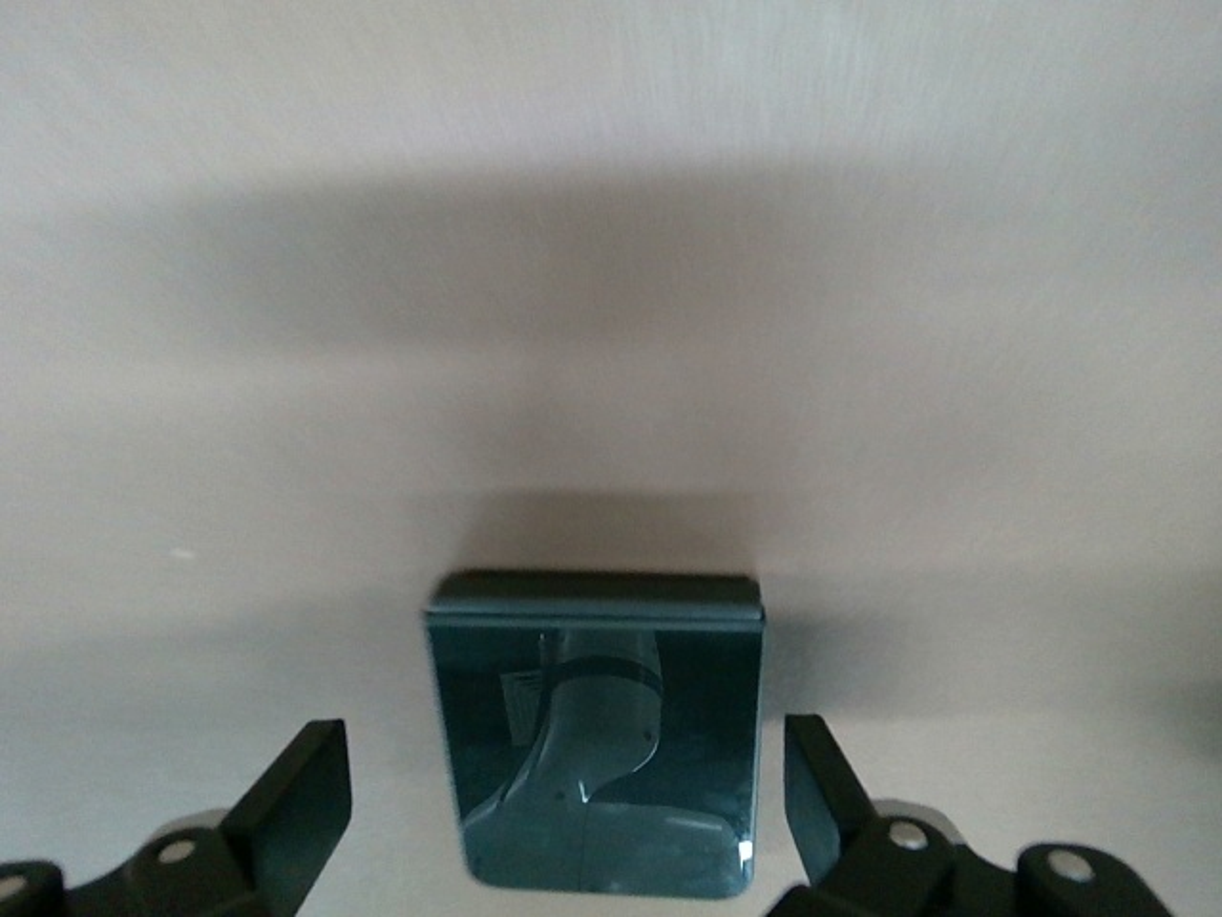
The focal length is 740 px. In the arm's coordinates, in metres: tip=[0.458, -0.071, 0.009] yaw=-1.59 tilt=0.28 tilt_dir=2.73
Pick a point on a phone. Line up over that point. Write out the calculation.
Phone: at (596, 738)
Where the gripper would land: (567, 730)
Offset right in the image ≈ 0.008 m
Offset up in the image ≈ 0.004 m
Image right, in the arm's axes = (cos(yaw), sin(yaw)) = (cos(-1.59), sin(-1.59)) = (-0.019, -1.000)
Image up, in the arm's axes = (-sin(yaw), cos(yaw)) = (1.000, -0.019)
Move = offset right · image right + offset up · image up = 0.008 · (-0.019, -1.000) + 0.004 · (1.000, -0.019) = (0.004, -0.008) m
New position = tip + move = (0.458, -0.071) + (0.004, -0.008) = (0.462, -0.079) m
Distance to move = √(0.004² + (-0.008)²) = 0.009 m
Lined up already (within 0.02 m)? 0.009 < 0.02, so yes
